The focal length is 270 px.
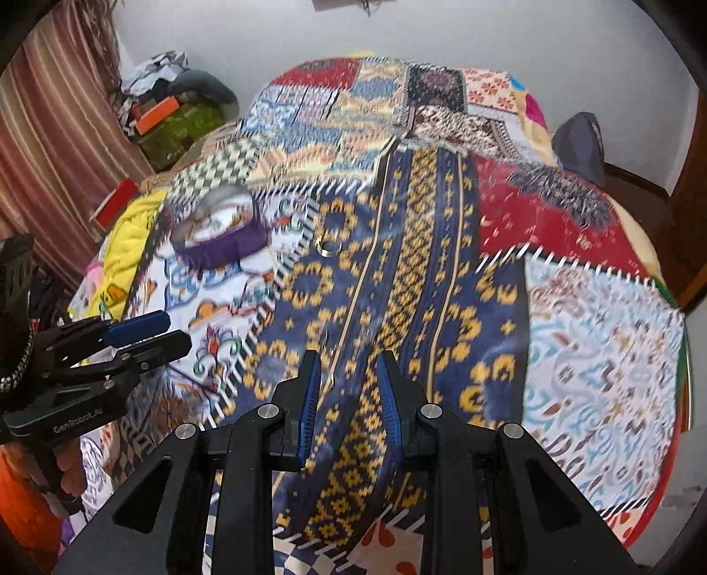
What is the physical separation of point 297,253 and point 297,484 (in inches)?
7.06

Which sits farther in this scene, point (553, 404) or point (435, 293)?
point (435, 293)

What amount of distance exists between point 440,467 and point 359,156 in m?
0.274

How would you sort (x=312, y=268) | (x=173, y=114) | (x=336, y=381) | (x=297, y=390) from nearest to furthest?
1. (x=297, y=390)
2. (x=336, y=381)
3. (x=312, y=268)
4. (x=173, y=114)

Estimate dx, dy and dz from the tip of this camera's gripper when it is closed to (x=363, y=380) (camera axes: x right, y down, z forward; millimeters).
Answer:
(10, 18, 32)

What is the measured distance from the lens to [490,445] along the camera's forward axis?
6.2cm

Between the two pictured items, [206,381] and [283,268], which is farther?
[283,268]

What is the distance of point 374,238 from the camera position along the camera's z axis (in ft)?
0.750

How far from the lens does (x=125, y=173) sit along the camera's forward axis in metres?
1.231

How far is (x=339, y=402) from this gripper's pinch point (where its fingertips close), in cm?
4.2

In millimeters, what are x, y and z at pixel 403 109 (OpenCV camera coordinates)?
(127, -398, 489)

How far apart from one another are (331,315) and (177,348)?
10.8 cm

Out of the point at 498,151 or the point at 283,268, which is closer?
the point at 283,268

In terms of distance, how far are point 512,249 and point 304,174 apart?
20.7 cm

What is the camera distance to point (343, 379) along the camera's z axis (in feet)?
0.549

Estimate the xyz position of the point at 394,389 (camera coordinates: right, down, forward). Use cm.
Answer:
(1.7, 3.4, 9.0)

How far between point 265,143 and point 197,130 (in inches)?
57.65

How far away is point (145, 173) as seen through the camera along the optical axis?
1.345 metres

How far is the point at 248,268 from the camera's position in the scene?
0.230 m

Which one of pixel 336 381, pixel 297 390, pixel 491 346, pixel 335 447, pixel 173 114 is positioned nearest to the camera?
pixel 297 390

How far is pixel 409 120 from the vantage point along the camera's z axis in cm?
47.4

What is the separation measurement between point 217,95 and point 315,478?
1.882m

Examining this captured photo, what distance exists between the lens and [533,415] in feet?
0.303

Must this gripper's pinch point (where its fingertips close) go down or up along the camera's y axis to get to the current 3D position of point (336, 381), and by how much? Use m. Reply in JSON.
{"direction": "down", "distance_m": 0.020}

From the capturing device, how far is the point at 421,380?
133 mm

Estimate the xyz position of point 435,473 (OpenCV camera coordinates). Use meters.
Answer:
(0.022, 0.044, 0.054)

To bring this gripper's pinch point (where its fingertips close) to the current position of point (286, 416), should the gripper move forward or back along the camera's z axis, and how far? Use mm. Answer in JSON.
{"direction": "back", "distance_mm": 54}
